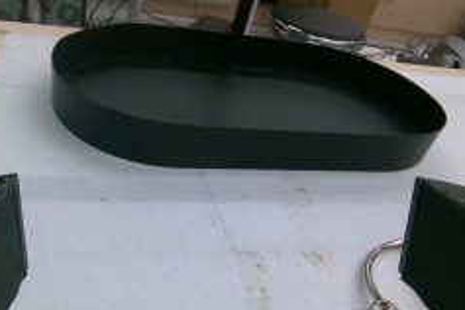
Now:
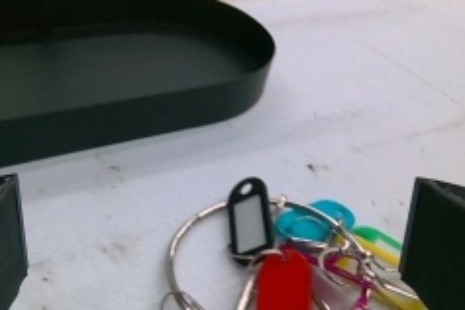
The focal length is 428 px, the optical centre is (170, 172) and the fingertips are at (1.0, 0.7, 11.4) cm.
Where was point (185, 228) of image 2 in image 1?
[375, 253]
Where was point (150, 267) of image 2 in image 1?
[346, 278]
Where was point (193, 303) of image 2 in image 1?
out of view
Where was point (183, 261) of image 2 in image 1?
[377, 280]
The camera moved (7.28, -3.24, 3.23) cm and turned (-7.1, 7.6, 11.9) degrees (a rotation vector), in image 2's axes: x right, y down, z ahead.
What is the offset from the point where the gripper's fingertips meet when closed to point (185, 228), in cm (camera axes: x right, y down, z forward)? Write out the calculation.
In image 1: (375, 253)
Lens distortion: small
Corrected for the turn = (375, 253) rotated by (7.1, -7.6, -11.9) degrees = (314, 161)
Disparity in x = 314 - 185 = 129 px
Pixels from centre = 314 - 170 = 144 px
Depth = (focal length * move right - pixels from centre * move ahead) / disparity = (428 * 7.28 - 144 * 3.23) / 129 = (3115.84 - 465.12) / 129 = 2650.72 / 129 = 20.5 cm
Right of the camera = (x - centre x) * depth / focal length = (185 - 170) * 20.5 / 428 = 0.7 cm
Down from the camera = (y - centre y) * depth / focal length = (228 - 172) * 20.5 / 428 = 2.7 cm
Offset = (right, down, depth) - fingertips = (0.7, 2.7, 20.5) - (1.0, 0.7, 11.4) = (-0.3, 2.0, 9.1) cm
Is that point where the fingertips would close? no
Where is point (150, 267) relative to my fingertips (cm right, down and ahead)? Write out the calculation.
In image 1: (346, 278)
Lens distortion: small
Corrected for the turn = (346, 278) rotated by (7.1, -7.6, -11.9) degrees = (292, 190)
Disparity in x = 292 - 150 = 142 px
Pixels from centre = 292 - 170 = 122 px
Depth = (focal length * move right - pixels from centre * move ahead) / disparity = (428 * 7.28 - 122 * 3.23) / 142 = (3115.84 - 394.06) / 142 = 2721.78 / 142 = 19.2 cm
Right of the camera = (x - centre x) * depth / focal length = (150 - 170) * 19.2 / 428 = -0.9 cm
Down from the camera = (y - centre y) * depth / focal length = (267 - 172) * 19.2 / 428 = 4.3 cm
Offset = (right, down, depth) - fingertips = (-0.9, 4.3, 19.2) - (1.0, 0.7, 11.4) = (-1.9, 3.6, 7.8) cm
Is that point where the fingertips would close? no
